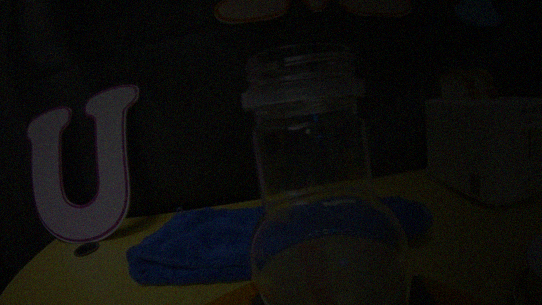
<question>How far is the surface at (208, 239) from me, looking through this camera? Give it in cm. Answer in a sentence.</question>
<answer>The photo places the surface at (208, 239) at a depth of 31.2 centimetres.</answer>
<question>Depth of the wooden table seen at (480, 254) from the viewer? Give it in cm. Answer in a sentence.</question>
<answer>The camera sees the wooden table seen at (480, 254) at a depth of 19.8 centimetres.</answer>
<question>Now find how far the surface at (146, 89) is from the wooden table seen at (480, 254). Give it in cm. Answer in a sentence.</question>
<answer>The actual distance between the wooden table seen at (480, 254) and the surface at (146, 89) is close to 56.7 centimetres.</answer>
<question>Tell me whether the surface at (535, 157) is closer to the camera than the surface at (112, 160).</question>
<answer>Yep.</answer>
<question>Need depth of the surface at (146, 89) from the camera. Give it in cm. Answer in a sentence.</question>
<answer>From where the picture was taken, the surface at (146, 89) is about 46.4 centimetres away.</answer>
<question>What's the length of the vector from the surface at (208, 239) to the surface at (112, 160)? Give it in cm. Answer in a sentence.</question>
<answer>Going straight from the surface at (208, 239) to the surface at (112, 160) covers 27.6 centimetres.</answer>
